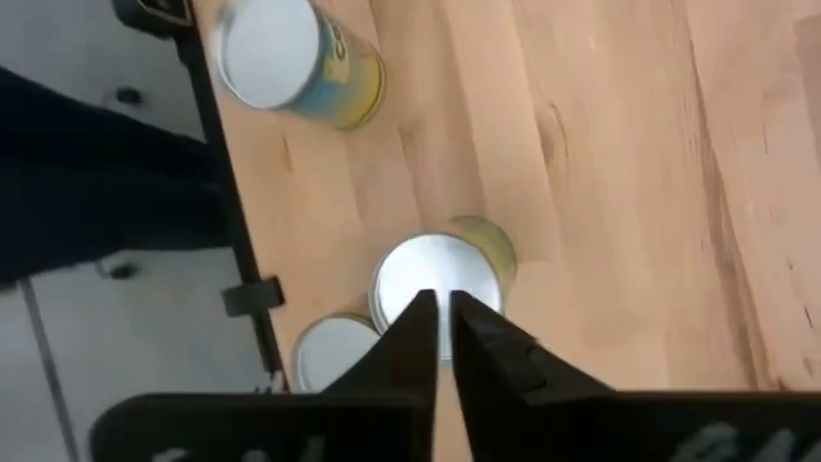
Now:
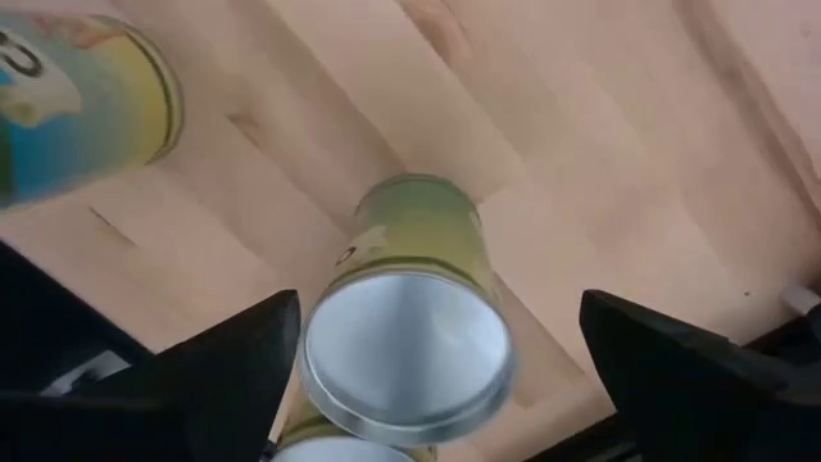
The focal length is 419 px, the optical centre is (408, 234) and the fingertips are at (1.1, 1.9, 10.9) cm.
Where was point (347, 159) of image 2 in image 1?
[453, 189]
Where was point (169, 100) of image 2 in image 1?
[376, 99]
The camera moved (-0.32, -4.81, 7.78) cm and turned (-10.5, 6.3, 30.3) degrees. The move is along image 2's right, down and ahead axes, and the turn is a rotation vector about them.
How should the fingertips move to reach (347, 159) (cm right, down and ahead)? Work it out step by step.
Same point in image 1: (453, 189)
Lens distortion: small
Without the rotation = (453, 189) rotated by (10.5, -6.3, -30.3) degrees = (359, 107)
Parallax in y = 107 - 159 = -52 px
Pixels from centre = 107 - 234 = -127 px
Depth = (focal length * move down - pixels from centre * move ahead) / parallax = (419 * (-4.81) - (-127) * 7.78) / (-52) = (-2015.39 - (-988.06)) / (-52) = -1027.33 / (-52) = 19.8 cm
Right of the camera = (x - centre x) * depth / focal length = (347 - 408) * 19.8 / 419 = -2.9 cm
Down from the camera = (y - centre y) * depth / focal length = (159 - 234) * 19.8 / 419 = -3.5 cm
From the fingertips = (right, down, depth) - fingertips = (-2.9, -3.5, 19.8) - (1.1, 1.9, 10.9) = (-4.0, -5.4, 8.9) cm
Is that point where the fingertips would close? no
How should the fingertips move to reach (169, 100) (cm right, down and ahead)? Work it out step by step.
Same point in image 1: (376, 99)
Lens distortion: small
Without the rotation = (376, 99) rotated by (10.5, -6.3, -30.3) degrees = (235, 59)
Parallax in x = 235 - 169 = 66 px
Pixels from centre = 235 - 408 = -173 px
Depth = (focal length * move right - pixels from centre * move ahead) / parallax = (419 * (-0.32) - (-173) * 7.78) / 66 = (-134.08 - (-1345.94)) / 66 = 1211.86 / 66 = 18.4 cm
Right of the camera ~ -10.6 cm
Down from the camera ~ -6.0 cm
From the fingertips = (right, down, depth) - fingertips = (-10.6, -6.0, 18.4) - (1.1, 1.9, 10.9) = (-11.7, -7.9, 7.5) cm
Is that point where the fingertips would close? no
